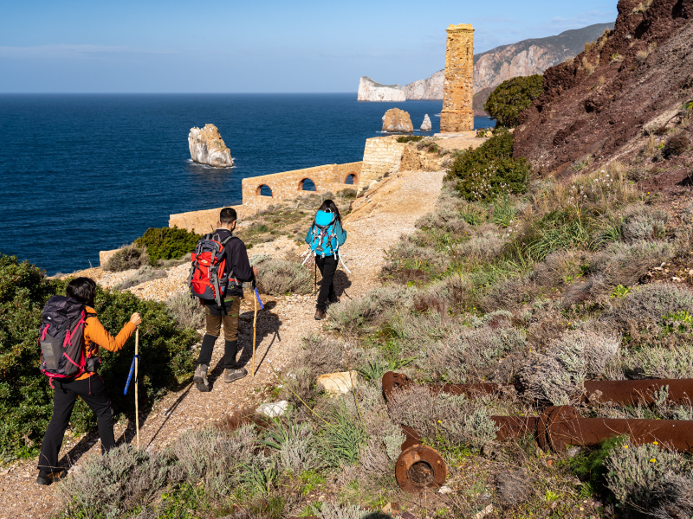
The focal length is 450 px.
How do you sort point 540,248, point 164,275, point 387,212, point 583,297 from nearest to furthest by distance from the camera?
point 583,297
point 540,248
point 164,275
point 387,212

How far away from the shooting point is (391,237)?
11344 mm

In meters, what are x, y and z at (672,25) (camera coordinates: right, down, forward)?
(9.54, -6.85, 13.02)

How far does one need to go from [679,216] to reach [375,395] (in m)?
4.73

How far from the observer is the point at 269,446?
12.7 ft

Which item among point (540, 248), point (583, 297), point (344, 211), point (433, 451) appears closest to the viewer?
point (433, 451)

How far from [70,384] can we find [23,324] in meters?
1.57

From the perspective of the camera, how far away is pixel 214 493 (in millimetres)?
3293

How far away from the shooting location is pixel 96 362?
11.5 ft

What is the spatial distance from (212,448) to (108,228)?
39.9 metres

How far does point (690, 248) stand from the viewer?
15.8 ft

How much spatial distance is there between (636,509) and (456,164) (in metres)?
14.7

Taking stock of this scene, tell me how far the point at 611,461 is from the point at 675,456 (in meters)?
0.32

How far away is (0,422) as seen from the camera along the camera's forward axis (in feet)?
13.0

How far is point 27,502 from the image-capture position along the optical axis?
3.44 m

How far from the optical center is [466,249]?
27.8 feet

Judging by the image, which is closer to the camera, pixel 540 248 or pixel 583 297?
pixel 583 297

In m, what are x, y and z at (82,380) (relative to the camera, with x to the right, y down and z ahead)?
(-2.05, 0.94, 3.47)

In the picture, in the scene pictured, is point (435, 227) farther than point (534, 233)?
Yes

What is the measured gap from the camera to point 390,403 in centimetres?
383

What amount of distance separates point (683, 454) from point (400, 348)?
312 centimetres

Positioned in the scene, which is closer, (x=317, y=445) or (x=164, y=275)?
(x=317, y=445)

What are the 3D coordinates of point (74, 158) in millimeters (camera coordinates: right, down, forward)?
(-43952, -16281, 71812)
